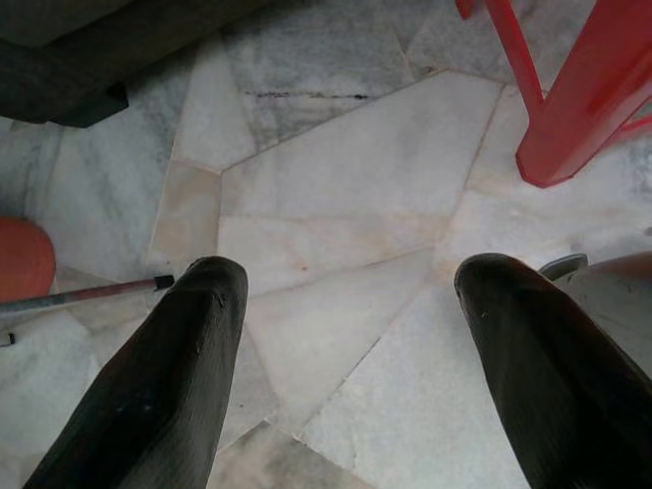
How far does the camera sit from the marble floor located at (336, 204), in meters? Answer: Maybe 0.679 m.
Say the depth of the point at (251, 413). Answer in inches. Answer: It's 27.2 in away.
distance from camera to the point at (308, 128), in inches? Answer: Its depth is about 27.7 in.
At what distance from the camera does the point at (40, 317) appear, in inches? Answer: Looks like 33.2 in.
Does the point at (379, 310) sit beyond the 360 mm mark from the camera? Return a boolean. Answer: true
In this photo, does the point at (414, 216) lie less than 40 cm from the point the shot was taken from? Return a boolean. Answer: false
